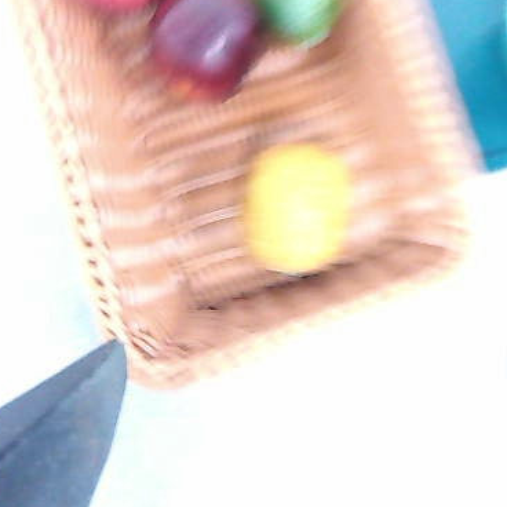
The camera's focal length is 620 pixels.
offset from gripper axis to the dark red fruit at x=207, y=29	0.06 m to the left / 0.04 m up
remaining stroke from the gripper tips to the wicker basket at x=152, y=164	0.26 m
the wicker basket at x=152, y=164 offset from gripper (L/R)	0.10 m to the left
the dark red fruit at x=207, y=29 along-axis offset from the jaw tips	0.24 m
